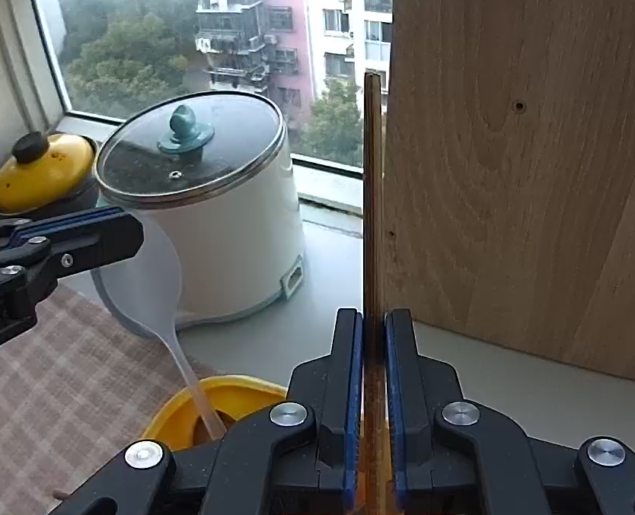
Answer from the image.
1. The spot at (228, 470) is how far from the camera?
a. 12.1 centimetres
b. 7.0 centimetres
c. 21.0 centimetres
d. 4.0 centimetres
b
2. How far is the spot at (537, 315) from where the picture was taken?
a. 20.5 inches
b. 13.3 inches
b
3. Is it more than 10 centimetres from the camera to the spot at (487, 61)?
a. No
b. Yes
b
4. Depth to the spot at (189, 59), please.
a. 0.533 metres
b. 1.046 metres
a
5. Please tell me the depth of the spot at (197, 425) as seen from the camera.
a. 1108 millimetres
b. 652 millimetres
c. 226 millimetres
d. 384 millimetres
c
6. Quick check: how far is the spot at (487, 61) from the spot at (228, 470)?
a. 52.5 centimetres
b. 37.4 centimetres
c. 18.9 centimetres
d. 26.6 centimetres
d
